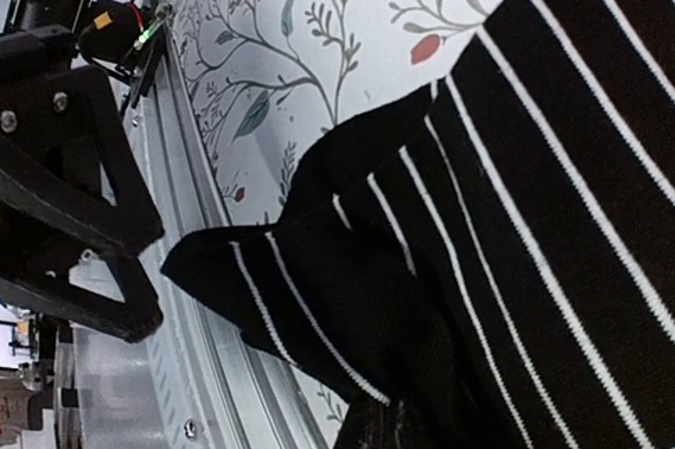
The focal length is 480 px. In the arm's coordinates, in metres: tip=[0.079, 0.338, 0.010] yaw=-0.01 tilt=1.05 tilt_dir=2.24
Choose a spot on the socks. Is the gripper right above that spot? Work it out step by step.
Socks: pixel (600, 185)
Where the gripper would land: (399, 407)
Error right in the image ≈ 0.051 m
Error up in the image ≈ 0.040 m
Image right, in the arm's axes = (cos(yaw), sin(yaw)) = (cos(-0.01), sin(-0.01)) = (1.000, -0.010)
Image up, in the arm's axes = (-sin(yaw), cos(yaw)) = (0.010, 1.000)
Move = error right × image right + error up × image up = 0.051 × (1.000, -0.010) + 0.040 × (0.010, 1.000) = (0.051, 0.039) m
Target = tip + move = (0.079, 0.338) + (0.051, 0.039) = (0.130, 0.377) m
Length of the move = √(0.051² + 0.039²) = 0.064 m
Lined up (within 0.02 m)? 0.064 ≥ 0.02, so no
